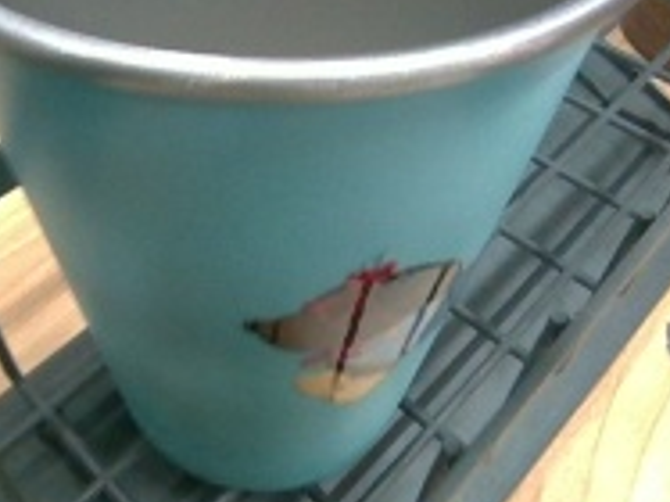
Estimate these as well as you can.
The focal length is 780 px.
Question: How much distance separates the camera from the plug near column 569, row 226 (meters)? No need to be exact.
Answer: plug not visible

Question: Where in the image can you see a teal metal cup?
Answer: column 270, row 252

